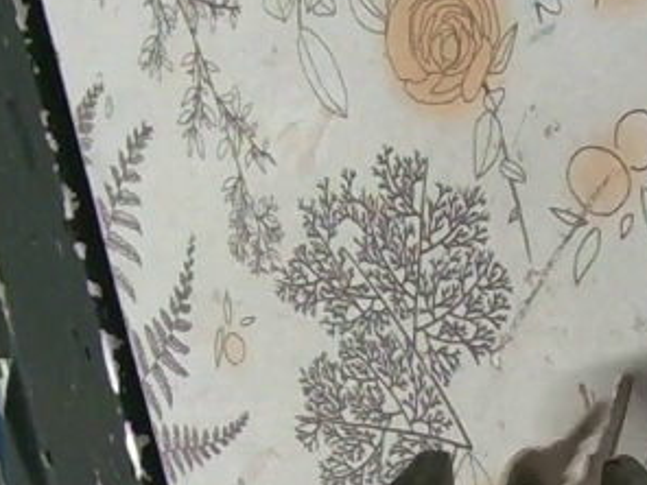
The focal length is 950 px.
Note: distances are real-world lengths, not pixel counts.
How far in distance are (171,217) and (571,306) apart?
109mm

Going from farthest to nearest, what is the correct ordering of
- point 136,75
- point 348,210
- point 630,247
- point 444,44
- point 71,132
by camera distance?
point 71,132, point 136,75, point 348,210, point 444,44, point 630,247

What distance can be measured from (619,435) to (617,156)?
0.162ft

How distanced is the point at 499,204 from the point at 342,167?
39 mm

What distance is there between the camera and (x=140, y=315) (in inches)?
9.91

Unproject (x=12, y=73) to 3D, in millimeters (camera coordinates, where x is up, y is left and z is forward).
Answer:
(43, 78, 276)

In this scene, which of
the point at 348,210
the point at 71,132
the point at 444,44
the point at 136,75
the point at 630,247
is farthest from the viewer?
the point at 71,132

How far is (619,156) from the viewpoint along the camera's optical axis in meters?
0.157

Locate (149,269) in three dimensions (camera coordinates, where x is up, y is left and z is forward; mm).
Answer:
(-7, 41, 247)

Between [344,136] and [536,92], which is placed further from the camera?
[344,136]

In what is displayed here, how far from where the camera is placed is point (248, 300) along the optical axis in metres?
0.224

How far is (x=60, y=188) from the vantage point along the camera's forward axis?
0.876 ft

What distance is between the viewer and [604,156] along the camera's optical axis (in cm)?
16.0

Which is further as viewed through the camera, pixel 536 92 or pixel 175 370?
pixel 175 370

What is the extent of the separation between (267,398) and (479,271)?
0.223 ft

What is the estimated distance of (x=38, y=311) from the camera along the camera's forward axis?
28.1cm

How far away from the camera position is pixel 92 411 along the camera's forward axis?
0.883ft

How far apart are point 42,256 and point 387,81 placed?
12.6cm

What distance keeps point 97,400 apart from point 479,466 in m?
0.123

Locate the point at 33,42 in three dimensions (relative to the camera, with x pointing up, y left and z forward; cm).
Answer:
(5.0, 7.1, 26.9)

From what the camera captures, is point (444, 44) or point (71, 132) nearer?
point (444, 44)

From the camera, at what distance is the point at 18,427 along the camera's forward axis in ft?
0.959

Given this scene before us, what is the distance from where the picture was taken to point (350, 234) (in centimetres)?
20.1
